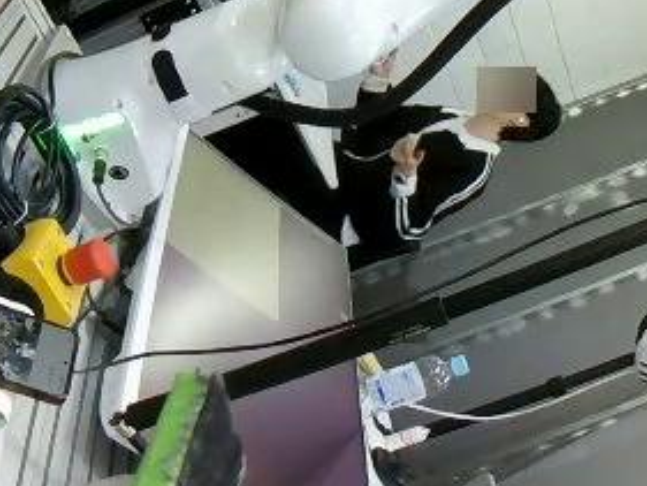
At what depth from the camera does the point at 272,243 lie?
3.922ft

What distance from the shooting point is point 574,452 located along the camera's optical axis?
2.855 meters

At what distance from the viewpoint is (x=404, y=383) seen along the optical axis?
1291 millimetres

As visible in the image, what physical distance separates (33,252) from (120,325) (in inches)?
8.29

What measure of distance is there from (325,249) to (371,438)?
1.077 feet

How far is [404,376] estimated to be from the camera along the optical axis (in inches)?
50.99

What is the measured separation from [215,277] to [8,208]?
335 millimetres

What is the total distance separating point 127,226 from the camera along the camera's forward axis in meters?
0.984

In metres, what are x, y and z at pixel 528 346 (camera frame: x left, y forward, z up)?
(-0.808, 3.238, -0.424)

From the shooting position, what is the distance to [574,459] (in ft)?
9.322

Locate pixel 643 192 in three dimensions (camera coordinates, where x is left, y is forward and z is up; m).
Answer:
(-1.412, 3.488, 0.207)

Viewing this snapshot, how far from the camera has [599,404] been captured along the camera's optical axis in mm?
2931

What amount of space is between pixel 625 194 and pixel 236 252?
2.830 m

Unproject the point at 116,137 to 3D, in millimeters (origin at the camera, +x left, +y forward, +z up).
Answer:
(230, 896, 113)

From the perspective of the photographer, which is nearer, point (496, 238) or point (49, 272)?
point (49, 272)

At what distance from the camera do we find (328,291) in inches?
48.82

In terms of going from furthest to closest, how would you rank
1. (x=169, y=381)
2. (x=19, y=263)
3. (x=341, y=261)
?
(x=341, y=261), (x=169, y=381), (x=19, y=263)

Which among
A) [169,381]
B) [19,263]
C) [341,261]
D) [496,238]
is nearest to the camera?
[19,263]

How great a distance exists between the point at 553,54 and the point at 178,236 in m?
3.123

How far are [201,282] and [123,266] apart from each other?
9.6 centimetres

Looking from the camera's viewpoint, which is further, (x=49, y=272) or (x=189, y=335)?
(x=189, y=335)

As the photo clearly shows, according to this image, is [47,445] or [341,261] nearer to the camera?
[47,445]

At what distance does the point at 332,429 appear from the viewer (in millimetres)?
1005
